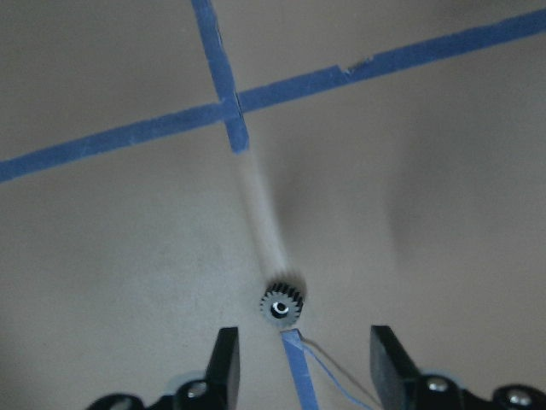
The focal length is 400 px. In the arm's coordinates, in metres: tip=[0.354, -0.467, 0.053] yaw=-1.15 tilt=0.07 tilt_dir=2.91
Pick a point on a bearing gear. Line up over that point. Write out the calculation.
Bearing gear: at (281, 303)
Going straight down, the gripper lands at: (301, 294)
Offset right in the picture ≈ -0.010 m
Offset up in the picture ≈ -0.005 m
Picture right, in the arm's axes = (cos(yaw), sin(yaw)) = (cos(-1.15), sin(-1.15)) = (0.408, -0.913)
Picture up, in the arm's axes = (-sin(yaw), cos(yaw)) = (0.913, 0.408)
Move = offset right × picture right + offset up × picture up = -0.010 × (0.408, -0.913) + (-0.005) × (0.913, 0.408) = (-0.009, 0.007) m
Target = tip + move = (0.354, -0.467) + (-0.009, 0.007) = (0.345, -0.460) m
Length of the move = √((-0.009)² + 0.007²) = 0.011 m
Already lined up (within 0.02 m)? 0.011 < 0.02, so yes
